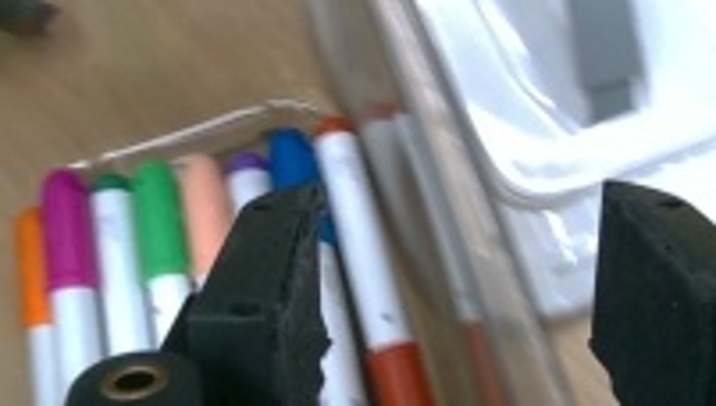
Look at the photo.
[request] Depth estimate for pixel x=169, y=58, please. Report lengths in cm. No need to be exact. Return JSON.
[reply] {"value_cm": 33}
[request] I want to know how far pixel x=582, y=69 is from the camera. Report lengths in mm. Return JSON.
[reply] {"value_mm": 267}
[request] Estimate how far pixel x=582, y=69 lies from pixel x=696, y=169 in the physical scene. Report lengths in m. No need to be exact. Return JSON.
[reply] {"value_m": 0.05}
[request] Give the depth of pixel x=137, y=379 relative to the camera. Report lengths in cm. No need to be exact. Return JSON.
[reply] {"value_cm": 7}
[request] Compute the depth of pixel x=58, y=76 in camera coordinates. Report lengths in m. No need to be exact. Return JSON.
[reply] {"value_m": 0.33}
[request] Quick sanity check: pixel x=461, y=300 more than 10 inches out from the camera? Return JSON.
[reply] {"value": false}
